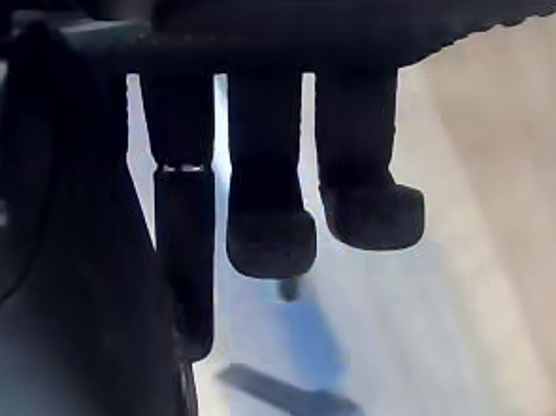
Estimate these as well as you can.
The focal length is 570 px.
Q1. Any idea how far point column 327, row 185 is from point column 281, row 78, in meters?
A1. 0.032 meters

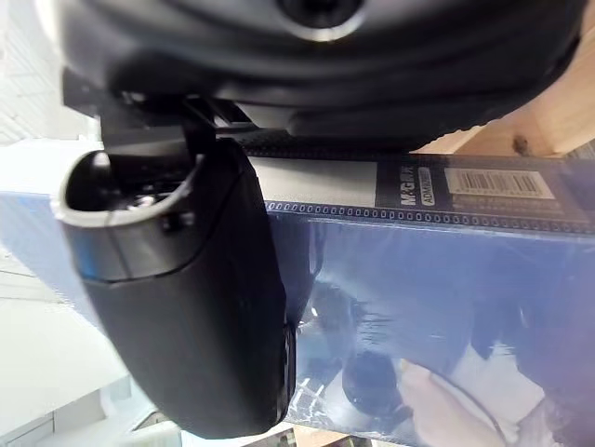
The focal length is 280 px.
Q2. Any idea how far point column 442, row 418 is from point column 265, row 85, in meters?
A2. 0.191 meters

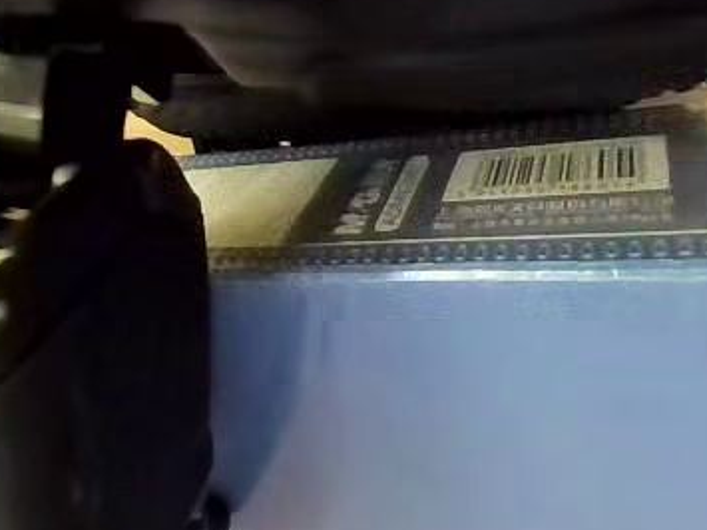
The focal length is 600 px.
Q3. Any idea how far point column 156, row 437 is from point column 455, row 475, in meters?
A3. 0.036 meters

